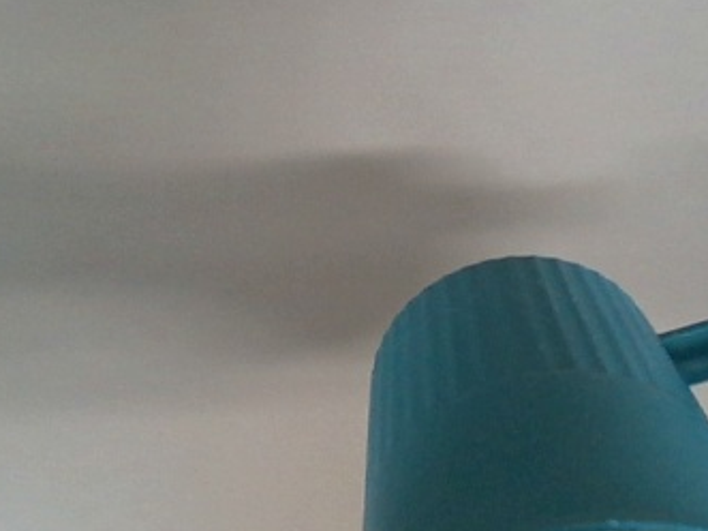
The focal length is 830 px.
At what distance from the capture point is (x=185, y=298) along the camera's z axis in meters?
0.333

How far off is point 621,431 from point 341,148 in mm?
191

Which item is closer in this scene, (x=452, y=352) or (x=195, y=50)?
(x=452, y=352)

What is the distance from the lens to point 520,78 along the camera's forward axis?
28.3cm

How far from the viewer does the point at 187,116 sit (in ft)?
0.971

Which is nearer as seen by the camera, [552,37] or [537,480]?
[537,480]

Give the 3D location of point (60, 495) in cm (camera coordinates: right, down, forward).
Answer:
(-13.7, 10.8, 39.0)

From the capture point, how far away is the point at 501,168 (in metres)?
0.300

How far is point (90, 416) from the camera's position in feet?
1.199

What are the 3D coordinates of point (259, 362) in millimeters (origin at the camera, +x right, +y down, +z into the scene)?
(-39, 41, 347)

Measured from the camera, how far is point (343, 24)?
27.8 centimetres

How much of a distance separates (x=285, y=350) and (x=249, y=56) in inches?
4.71

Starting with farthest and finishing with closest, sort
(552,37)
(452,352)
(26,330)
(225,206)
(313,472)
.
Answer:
(313,472), (26,330), (225,206), (552,37), (452,352)

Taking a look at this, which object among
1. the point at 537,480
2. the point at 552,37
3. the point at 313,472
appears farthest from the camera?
the point at 313,472

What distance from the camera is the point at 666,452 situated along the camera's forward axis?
12.2 cm

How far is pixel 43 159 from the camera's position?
0.306m

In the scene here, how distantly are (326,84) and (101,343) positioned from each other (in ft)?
0.474

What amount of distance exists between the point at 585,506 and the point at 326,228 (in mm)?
214

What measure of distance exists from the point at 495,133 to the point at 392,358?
0.453 ft

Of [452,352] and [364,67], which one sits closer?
[452,352]

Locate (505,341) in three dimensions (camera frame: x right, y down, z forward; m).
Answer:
(0.029, 0.014, 0.153)

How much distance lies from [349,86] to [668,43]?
10.8 centimetres

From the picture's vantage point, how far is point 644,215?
306 mm
